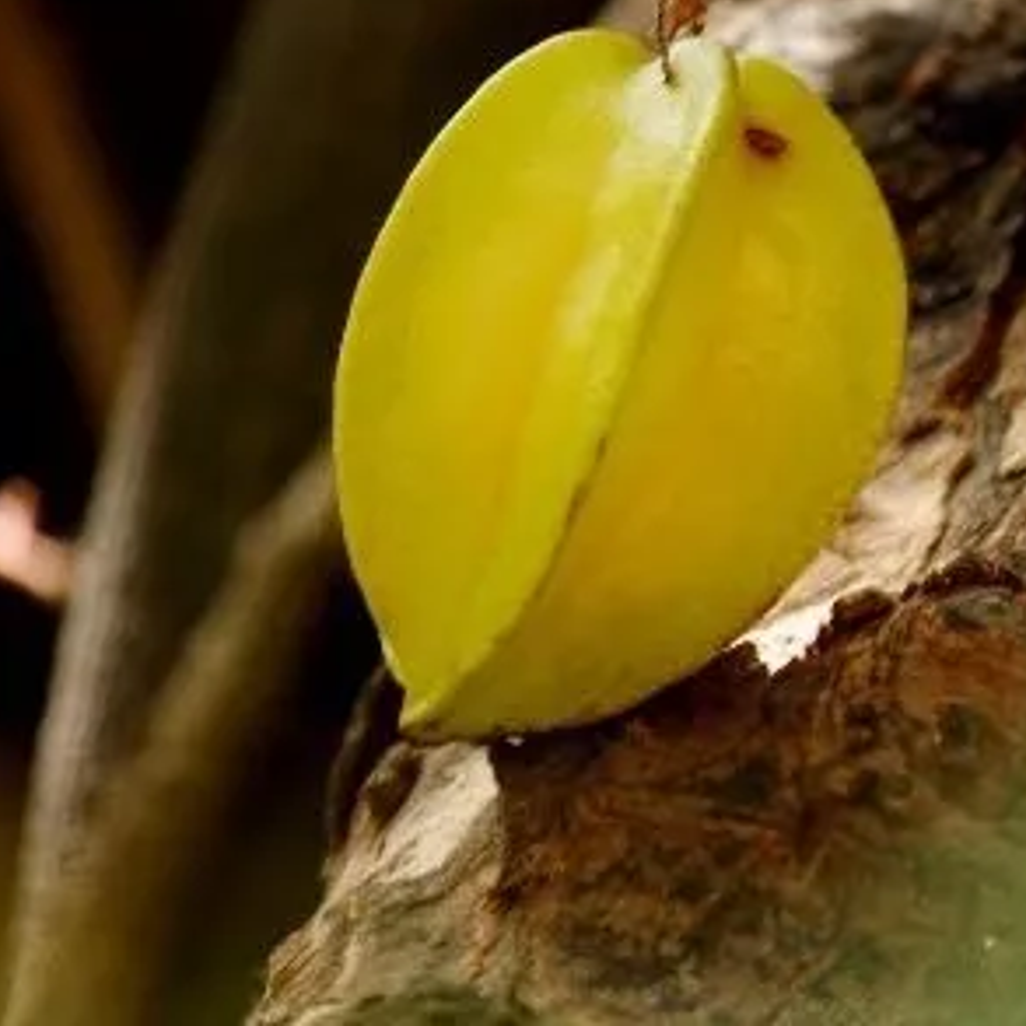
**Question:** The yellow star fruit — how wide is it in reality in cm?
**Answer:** approximately 6.2 cm

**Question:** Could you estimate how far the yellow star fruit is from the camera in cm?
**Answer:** approximately 52.7 cm

